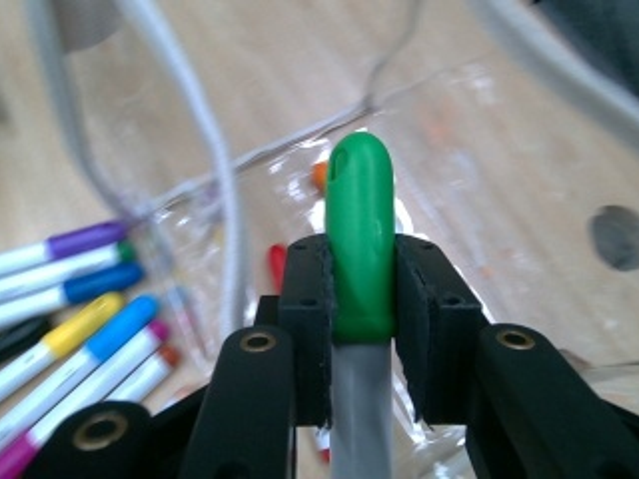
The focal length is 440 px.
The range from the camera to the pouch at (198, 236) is 29.6 cm.
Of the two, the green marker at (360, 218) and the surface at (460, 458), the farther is the surface at (460, 458).
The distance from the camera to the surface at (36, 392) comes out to 24.6 cm.
